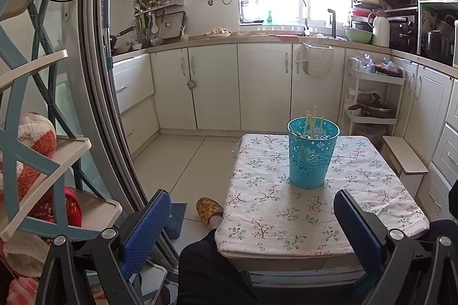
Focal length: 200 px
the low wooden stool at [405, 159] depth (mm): 842
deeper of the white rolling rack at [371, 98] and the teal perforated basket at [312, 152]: white rolling rack
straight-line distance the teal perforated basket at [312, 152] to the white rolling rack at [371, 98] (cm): 105.8
